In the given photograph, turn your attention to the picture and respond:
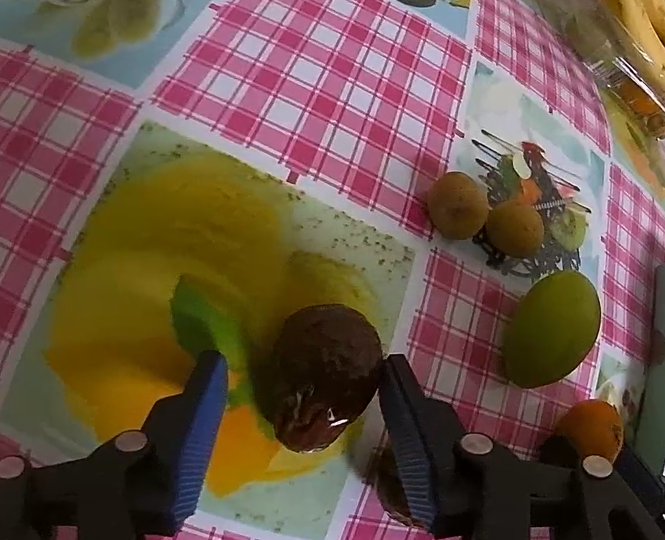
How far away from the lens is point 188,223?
132 mm

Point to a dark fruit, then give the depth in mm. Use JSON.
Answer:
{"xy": [327, 376], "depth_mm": 114}

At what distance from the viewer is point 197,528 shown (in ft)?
0.361

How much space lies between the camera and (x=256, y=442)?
0.124 metres

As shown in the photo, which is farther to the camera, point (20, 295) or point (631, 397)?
point (631, 397)

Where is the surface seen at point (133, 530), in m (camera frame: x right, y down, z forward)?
(-0.031, 0.043, 0.053)

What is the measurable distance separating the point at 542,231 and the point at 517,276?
0.081ft

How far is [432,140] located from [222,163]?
0.096 metres

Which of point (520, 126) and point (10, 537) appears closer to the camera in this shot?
point (10, 537)

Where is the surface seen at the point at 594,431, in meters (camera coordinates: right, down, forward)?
(0.115, 0.071, 0.148)

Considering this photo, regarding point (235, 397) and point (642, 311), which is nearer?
point (235, 397)

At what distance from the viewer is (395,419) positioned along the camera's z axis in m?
0.104

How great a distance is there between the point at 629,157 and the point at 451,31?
0.172m

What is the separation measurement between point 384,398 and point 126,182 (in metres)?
0.106

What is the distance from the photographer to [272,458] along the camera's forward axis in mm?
125

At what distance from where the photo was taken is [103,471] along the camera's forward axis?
6.3cm

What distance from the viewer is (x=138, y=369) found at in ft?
0.380

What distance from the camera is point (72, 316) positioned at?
0.111 meters
